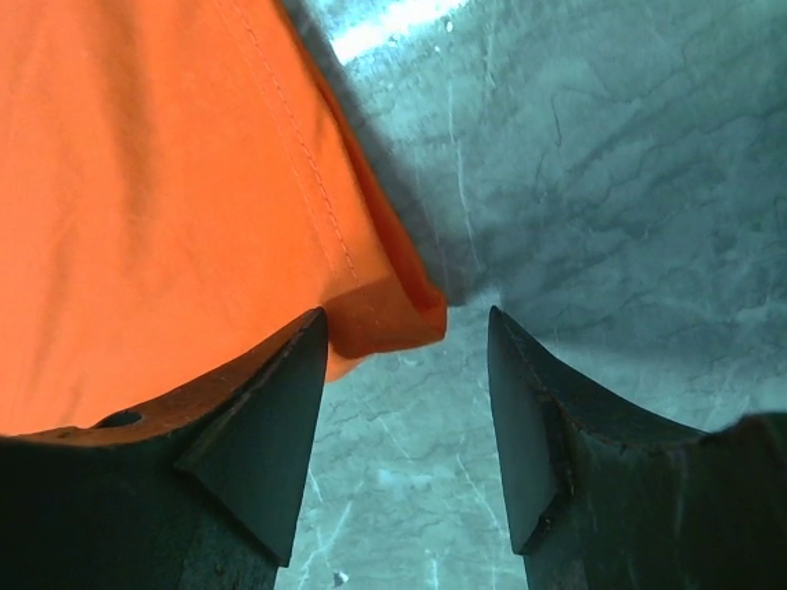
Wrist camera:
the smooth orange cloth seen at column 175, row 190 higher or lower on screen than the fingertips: Higher.
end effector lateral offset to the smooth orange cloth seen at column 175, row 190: Left: 74 mm.
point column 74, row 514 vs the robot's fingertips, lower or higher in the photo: Lower.
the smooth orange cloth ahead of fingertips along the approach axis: 43 mm.
